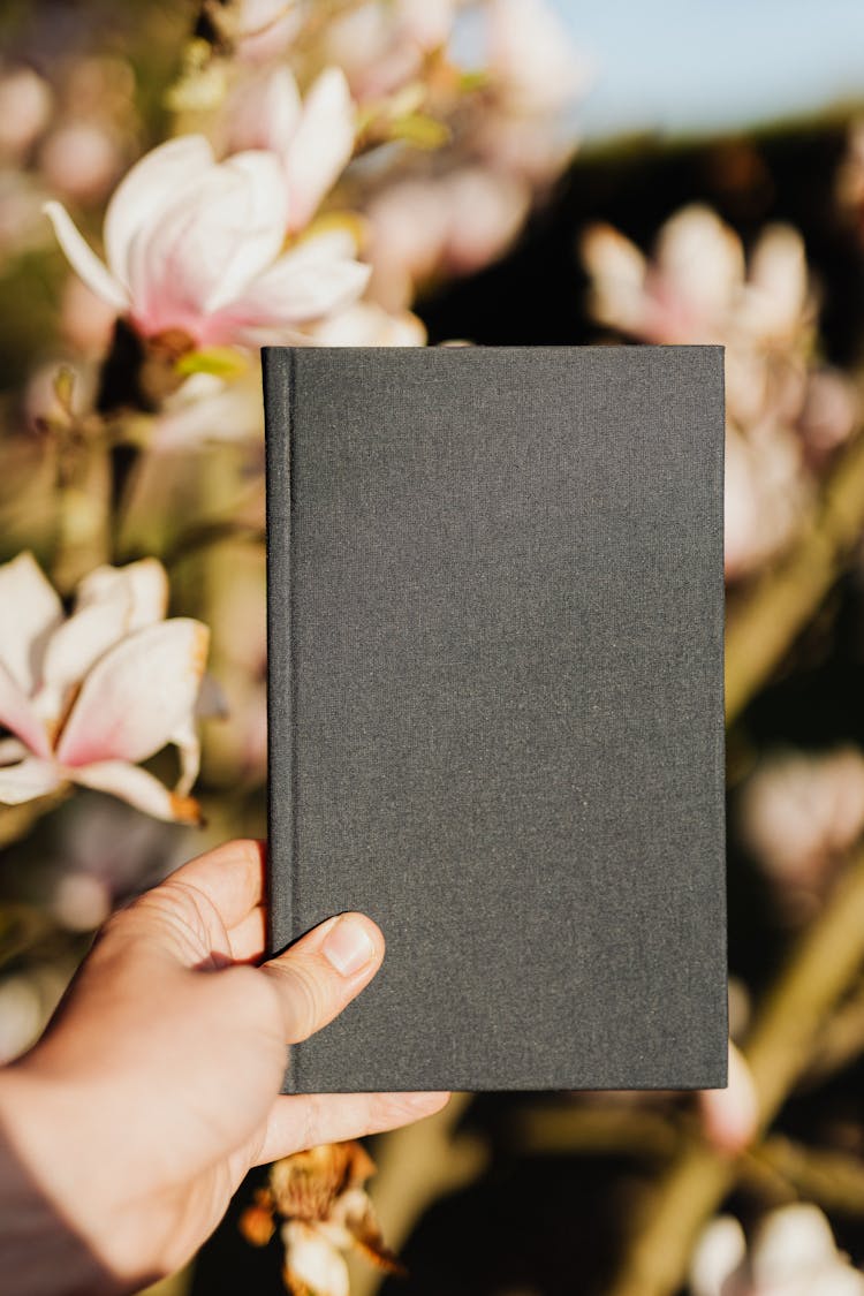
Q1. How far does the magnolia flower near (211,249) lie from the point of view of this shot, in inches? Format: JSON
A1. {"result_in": 20.0}

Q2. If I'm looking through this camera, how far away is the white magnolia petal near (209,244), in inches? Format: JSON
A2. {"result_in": 19.9}

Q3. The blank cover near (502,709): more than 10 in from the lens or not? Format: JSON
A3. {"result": true}

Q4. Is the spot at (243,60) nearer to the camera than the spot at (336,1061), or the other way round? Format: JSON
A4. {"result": "spot at (336,1061)"}

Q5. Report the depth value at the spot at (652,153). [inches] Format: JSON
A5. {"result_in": 23.5}

